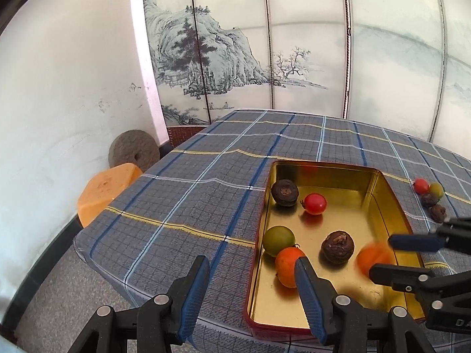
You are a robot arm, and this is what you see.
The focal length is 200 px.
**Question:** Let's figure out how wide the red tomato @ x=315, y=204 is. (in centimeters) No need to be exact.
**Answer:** ~3 cm.

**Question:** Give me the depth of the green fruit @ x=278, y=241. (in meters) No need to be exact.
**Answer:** ~0.21 m.

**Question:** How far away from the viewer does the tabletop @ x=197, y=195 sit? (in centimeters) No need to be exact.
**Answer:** ~32 cm.

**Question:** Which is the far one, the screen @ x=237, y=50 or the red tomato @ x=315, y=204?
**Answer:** The screen.

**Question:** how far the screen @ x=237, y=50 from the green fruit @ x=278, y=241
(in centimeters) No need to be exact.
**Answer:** ~129 cm.

